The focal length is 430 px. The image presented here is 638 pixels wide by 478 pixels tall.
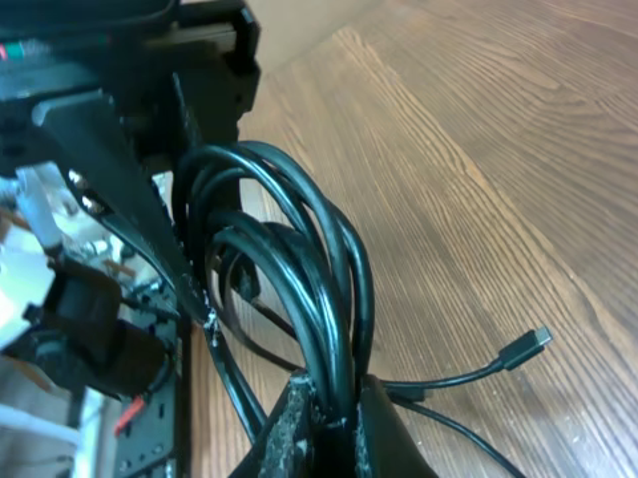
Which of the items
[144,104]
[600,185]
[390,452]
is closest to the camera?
[390,452]

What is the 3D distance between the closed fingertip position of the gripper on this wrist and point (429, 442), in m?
0.244

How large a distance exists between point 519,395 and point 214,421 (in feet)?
0.896

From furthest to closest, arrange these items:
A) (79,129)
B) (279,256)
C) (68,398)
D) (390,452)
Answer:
(68,398) > (79,129) > (279,256) > (390,452)

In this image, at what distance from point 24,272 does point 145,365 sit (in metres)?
0.135

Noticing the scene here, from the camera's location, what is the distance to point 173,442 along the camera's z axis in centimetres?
38.9

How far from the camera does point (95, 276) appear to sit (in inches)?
15.21

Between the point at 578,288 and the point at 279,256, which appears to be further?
the point at 578,288

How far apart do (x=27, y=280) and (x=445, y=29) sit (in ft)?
1.958

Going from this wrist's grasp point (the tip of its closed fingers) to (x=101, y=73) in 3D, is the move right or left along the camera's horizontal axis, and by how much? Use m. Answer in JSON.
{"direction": "left", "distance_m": 0.072}

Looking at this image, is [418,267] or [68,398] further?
[68,398]

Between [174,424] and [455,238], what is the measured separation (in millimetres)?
308

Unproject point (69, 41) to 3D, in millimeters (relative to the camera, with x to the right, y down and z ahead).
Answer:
(-74, -59, 133)

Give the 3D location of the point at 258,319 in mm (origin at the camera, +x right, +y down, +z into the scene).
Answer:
(-62, 84, 459)

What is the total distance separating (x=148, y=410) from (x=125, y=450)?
0.037 m

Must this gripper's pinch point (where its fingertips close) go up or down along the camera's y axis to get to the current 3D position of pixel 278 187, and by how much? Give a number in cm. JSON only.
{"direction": "up", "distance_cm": 4.8}

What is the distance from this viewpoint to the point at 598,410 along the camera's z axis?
0.258 meters

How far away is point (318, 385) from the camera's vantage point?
0.284 ft

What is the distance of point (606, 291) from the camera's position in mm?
296

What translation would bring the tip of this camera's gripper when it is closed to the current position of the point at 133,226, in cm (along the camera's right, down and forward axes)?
(-6.2, -3.8, 3.8)

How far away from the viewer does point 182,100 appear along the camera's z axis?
14.7 cm

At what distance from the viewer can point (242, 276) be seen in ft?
0.507

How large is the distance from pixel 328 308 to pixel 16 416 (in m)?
1.912

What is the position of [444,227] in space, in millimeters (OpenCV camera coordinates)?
(120, -11, 405)

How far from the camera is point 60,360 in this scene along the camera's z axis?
1.183 feet

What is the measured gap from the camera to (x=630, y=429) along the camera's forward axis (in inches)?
9.61
